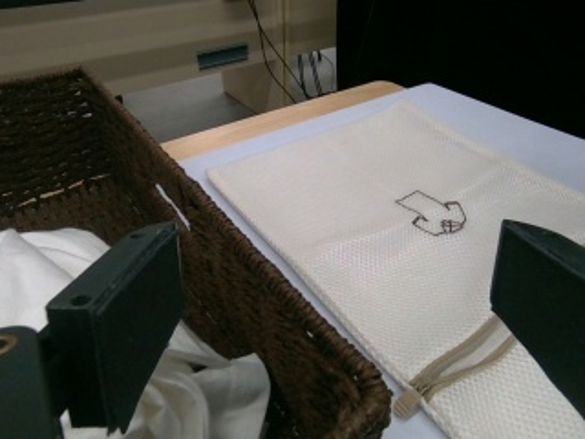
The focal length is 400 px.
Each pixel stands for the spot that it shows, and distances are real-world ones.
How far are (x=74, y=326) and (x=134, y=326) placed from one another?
0.51 inches

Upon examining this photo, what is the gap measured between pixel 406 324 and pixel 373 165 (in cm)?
21.3

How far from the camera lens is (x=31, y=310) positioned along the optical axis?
0.603 ft

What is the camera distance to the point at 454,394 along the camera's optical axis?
0.780ft

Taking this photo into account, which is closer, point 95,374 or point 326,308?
point 95,374

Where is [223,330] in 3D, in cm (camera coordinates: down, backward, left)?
(7.2, -25.9, 4.5)

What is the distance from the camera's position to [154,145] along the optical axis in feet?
0.814

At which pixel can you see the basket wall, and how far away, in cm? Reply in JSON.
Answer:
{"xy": [209, 238], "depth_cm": 21.2}

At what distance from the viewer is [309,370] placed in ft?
0.559

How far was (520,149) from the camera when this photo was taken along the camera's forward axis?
18.45 inches

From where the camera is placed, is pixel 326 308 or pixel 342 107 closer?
pixel 326 308

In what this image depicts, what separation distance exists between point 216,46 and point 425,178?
124.3cm

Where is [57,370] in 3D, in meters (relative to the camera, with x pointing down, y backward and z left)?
(0.024, -0.062, 0.037)

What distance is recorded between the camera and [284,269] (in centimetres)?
32.4

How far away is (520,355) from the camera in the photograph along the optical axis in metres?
0.257

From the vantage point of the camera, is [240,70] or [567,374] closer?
[567,374]

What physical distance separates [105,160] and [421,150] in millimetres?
347

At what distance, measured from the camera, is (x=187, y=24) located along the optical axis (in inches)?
52.82
